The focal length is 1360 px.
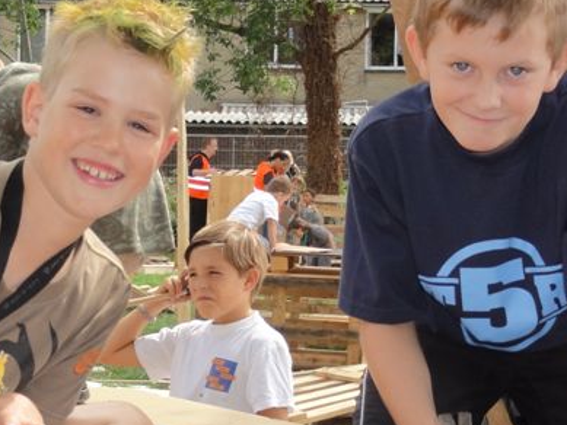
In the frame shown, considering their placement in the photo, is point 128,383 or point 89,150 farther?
point 128,383

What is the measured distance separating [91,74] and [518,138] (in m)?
0.76

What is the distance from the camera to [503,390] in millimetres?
2722

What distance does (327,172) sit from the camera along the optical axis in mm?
14858

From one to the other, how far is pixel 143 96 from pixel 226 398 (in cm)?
233

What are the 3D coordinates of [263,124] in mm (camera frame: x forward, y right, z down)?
(33531, -507, -2169)

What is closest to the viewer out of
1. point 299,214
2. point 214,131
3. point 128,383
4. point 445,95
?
point 445,95

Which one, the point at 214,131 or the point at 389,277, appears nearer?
the point at 389,277

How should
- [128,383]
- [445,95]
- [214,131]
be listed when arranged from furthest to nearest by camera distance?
[214,131] → [128,383] → [445,95]

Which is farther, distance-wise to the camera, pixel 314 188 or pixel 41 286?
pixel 314 188

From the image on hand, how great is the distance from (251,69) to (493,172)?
12784 mm

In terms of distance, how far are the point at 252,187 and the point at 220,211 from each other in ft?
1.37

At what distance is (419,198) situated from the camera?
2.47 m

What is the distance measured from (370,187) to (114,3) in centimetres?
58

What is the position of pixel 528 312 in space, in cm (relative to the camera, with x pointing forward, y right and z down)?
(247, 44, 18)

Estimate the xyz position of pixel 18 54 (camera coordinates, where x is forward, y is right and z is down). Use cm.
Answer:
(2093, -411, -245)

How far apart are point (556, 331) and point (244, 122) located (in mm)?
33001

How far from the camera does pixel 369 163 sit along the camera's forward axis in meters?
2.54

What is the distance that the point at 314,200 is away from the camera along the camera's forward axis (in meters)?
13.9

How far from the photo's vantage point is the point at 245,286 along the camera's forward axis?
15.3 feet

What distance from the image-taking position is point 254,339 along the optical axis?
4593 millimetres

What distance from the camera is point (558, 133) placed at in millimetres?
2385

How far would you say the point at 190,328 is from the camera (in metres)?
4.79
